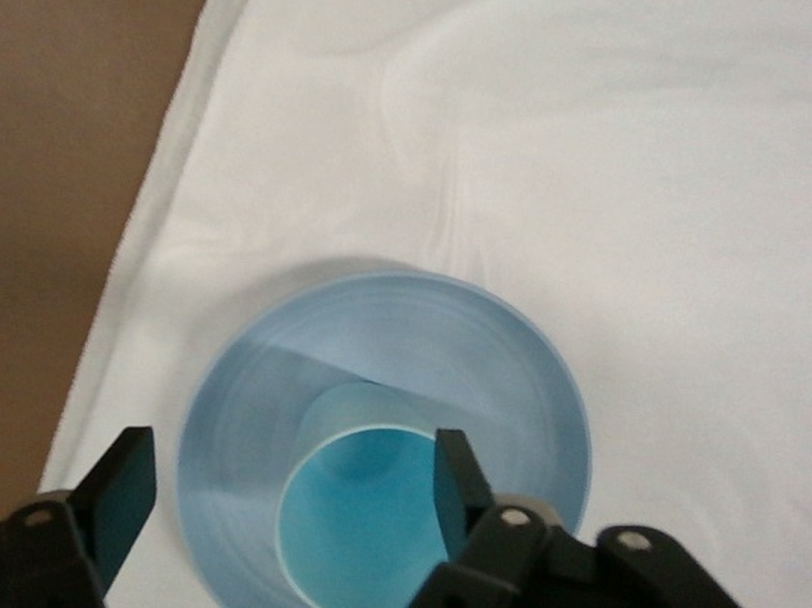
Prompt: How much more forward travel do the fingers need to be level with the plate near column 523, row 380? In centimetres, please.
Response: 12.4 cm

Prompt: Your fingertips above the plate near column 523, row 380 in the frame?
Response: no

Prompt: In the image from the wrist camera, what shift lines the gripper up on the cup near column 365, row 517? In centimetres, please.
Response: 2.6 cm right and 7.0 cm down

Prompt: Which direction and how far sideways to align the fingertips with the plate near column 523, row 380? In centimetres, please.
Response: 10.5 cm right

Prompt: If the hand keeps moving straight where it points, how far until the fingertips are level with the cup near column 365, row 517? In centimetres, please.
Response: 10.0 cm

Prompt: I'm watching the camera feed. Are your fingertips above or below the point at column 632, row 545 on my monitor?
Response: above

